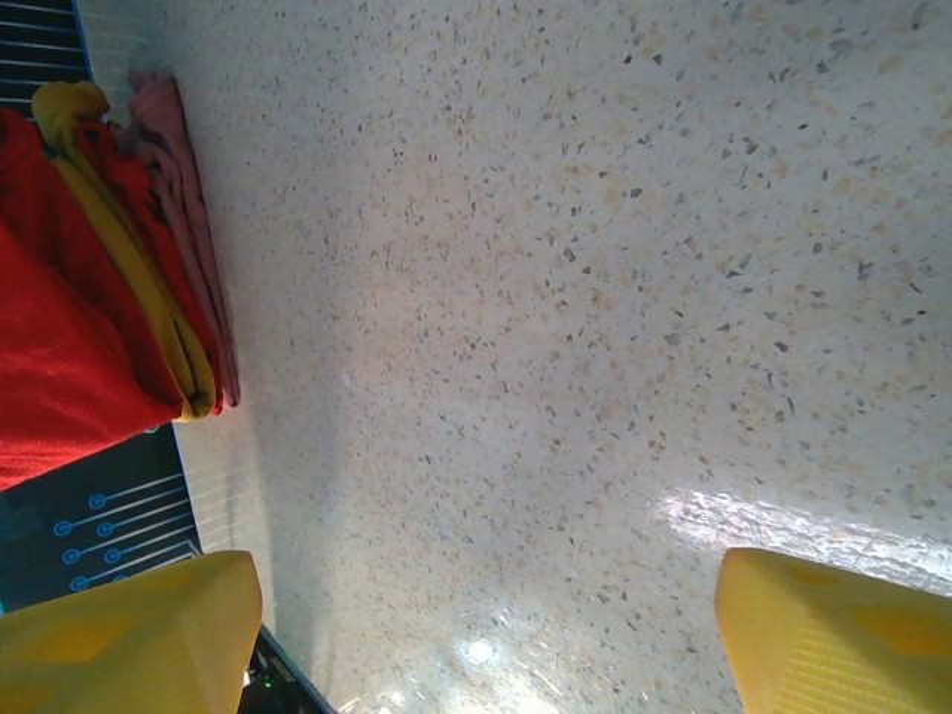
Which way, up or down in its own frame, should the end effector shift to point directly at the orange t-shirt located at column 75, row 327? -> down
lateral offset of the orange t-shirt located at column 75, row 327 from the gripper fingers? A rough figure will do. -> 24 cm left
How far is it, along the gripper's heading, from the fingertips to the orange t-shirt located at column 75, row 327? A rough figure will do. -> 24 cm
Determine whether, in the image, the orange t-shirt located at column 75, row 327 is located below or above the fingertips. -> above
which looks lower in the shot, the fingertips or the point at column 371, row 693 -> the point at column 371, row 693
